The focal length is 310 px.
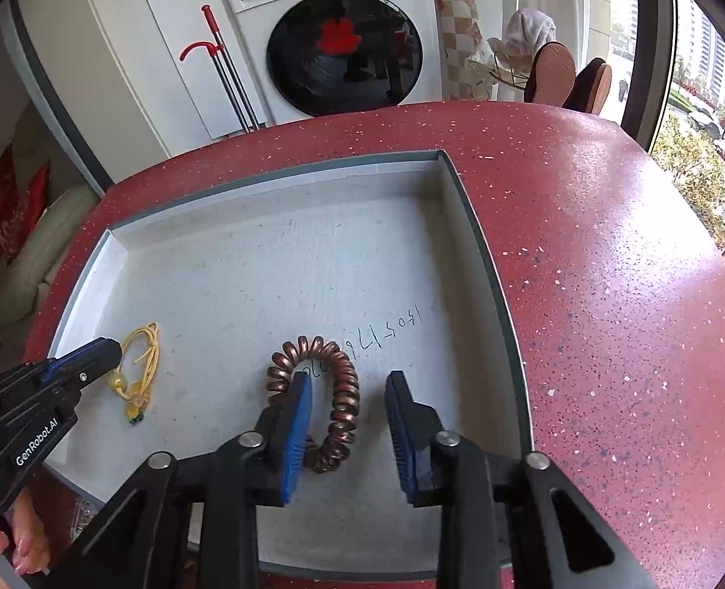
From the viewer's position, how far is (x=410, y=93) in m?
0.88

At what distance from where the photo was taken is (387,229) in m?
0.18

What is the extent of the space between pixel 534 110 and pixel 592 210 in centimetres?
17.6

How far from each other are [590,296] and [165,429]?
0.25 meters

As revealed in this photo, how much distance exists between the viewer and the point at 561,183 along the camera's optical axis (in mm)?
195

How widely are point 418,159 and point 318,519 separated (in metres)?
0.20

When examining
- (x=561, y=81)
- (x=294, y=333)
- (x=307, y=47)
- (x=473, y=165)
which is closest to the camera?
(x=294, y=333)

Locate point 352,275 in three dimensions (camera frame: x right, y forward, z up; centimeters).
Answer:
(-0.5, 16.8, 1.0)

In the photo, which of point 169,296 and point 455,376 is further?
point 169,296

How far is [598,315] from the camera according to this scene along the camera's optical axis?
135mm

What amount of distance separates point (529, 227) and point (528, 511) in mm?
169

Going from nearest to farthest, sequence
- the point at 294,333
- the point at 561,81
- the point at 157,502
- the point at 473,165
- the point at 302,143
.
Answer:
1. the point at 157,502
2. the point at 294,333
3. the point at 473,165
4. the point at 302,143
5. the point at 561,81

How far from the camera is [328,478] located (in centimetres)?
11.2

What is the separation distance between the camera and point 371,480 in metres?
0.11

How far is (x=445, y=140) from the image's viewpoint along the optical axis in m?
0.24

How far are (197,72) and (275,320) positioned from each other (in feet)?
3.57

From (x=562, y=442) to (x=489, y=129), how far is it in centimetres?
26.8

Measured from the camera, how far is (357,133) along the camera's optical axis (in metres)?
0.27

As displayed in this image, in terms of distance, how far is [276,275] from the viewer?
0.18m

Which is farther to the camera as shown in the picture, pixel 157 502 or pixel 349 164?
pixel 349 164

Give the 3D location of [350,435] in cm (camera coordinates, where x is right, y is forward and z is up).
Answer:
(-0.4, 11.4, -5.6)

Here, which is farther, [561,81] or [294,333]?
[561,81]

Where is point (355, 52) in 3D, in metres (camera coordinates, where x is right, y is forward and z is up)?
(-0.011, 0.739, 0.755)
